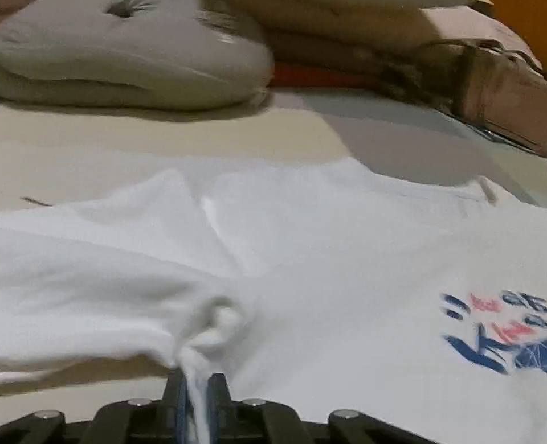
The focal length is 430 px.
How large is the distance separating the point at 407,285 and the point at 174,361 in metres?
0.14

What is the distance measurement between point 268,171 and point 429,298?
0.475 feet

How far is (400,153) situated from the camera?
0.42m

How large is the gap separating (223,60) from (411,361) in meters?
0.32

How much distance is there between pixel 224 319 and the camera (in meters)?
0.17

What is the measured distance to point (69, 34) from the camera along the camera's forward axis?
34.5 centimetres

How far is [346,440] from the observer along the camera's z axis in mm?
82

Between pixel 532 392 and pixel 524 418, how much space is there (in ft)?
0.07

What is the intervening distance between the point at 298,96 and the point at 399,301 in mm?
358

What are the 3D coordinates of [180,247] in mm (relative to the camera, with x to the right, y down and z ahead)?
(-49, 13, 218)

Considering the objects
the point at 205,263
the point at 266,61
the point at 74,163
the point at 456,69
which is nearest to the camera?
the point at 205,263

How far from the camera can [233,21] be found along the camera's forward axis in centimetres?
49.5

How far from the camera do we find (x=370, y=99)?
58.5 cm

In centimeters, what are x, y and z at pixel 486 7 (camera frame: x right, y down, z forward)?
(34.5, -34.3, 54.4)

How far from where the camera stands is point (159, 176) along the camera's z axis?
0.827 feet

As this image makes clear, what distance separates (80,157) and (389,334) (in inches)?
9.59

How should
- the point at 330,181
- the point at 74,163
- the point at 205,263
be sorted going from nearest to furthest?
the point at 205,263, the point at 74,163, the point at 330,181

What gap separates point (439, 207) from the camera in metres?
0.33

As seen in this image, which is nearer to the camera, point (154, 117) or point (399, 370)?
point (399, 370)

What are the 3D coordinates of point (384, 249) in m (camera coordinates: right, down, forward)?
(0.070, 0.016, 0.263)

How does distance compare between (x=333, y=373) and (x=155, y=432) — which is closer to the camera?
(x=155, y=432)

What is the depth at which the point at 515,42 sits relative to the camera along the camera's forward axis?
80.2 cm

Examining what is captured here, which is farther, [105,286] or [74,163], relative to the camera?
[74,163]
